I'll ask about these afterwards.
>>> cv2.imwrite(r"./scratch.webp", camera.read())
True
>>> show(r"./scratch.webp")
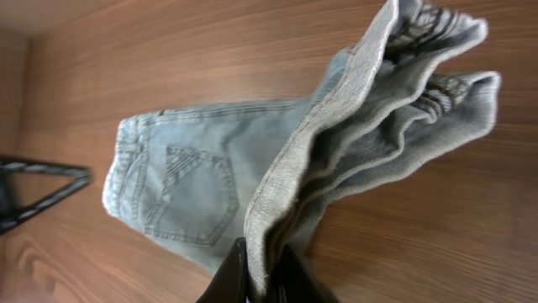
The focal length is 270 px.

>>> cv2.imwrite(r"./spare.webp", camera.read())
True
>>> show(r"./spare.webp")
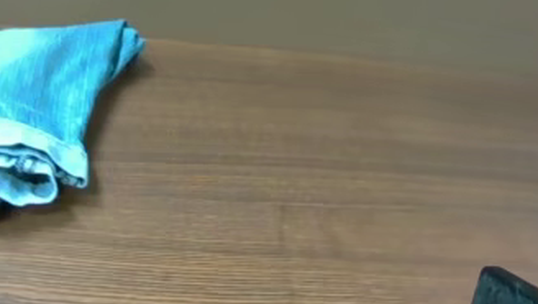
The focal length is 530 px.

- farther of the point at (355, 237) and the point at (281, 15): the point at (281, 15)
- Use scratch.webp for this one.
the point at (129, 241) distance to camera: 47 cm
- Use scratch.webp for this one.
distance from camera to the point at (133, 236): 47 cm
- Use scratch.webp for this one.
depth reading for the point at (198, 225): 34 cm
